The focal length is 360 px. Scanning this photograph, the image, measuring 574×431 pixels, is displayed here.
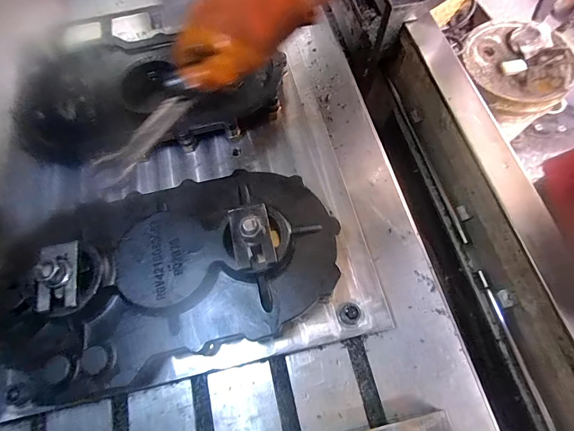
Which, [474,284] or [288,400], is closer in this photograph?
[288,400]

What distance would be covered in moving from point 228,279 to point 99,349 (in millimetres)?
155

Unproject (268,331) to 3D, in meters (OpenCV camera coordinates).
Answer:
(-0.020, 0.127, 0.392)

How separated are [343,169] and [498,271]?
1.175ft

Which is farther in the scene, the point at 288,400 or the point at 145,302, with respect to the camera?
the point at 288,400

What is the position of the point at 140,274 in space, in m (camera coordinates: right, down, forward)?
(-0.165, 0.066, 0.401)

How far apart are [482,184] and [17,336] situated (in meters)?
0.76

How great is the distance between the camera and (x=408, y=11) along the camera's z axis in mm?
757

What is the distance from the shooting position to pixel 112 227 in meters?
0.43

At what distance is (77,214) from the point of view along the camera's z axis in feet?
1.45

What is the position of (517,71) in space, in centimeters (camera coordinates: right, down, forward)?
(65.9, -41.3, 104.1)

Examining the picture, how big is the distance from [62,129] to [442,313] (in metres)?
0.60

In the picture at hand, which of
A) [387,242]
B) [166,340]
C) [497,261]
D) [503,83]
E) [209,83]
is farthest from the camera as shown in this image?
[503,83]

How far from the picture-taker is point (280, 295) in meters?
0.41

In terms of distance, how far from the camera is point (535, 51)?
3.398 feet

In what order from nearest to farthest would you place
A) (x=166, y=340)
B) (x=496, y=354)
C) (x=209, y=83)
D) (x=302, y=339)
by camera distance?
(x=209, y=83), (x=166, y=340), (x=302, y=339), (x=496, y=354)

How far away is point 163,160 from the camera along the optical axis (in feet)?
1.76

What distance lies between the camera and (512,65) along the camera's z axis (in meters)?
1.04

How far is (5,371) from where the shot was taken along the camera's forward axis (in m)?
0.39

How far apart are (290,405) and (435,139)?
622mm

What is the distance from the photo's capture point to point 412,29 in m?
0.80

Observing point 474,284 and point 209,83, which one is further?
point 474,284

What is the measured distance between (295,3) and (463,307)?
0.74m
